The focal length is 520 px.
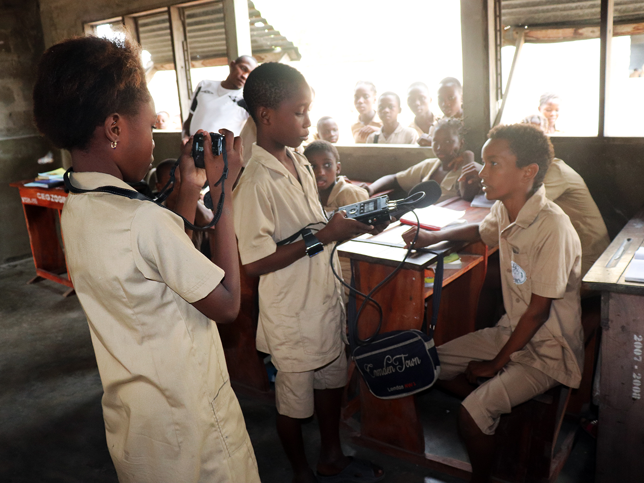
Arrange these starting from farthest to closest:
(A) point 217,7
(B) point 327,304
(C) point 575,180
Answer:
1. (A) point 217,7
2. (C) point 575,180
3. (B) point 327,304

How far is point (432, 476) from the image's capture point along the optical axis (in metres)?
2.08

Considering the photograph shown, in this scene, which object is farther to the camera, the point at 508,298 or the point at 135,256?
the point at 508,298

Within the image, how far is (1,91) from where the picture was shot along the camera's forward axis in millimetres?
5364

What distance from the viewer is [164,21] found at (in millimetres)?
5472

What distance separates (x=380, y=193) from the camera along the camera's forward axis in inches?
150

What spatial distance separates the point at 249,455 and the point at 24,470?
1.73m

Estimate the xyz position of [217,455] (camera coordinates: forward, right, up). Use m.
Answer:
(1.04, -0.21, -0.43)

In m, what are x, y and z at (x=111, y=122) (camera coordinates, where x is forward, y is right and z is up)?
(0.92, -0.37, 0.21)

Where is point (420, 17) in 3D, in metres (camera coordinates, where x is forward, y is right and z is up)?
(7.94, 1.49, 3.39)

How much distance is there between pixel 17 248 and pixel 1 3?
8.38ft

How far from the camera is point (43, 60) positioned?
0.90 m

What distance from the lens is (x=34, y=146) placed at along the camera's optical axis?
5664 millimetres

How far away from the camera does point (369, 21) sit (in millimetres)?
8431

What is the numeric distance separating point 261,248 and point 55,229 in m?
4.27

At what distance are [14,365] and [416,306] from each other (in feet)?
8.91

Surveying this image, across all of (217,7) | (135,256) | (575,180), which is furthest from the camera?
(217,7)

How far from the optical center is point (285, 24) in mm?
6500

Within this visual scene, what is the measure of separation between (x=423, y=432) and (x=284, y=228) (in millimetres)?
1138

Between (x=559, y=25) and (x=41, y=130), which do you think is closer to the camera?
(x=41, y=130)

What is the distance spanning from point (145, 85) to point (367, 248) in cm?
125

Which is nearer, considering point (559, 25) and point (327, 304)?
point (327, 304)

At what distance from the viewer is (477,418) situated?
178 cm
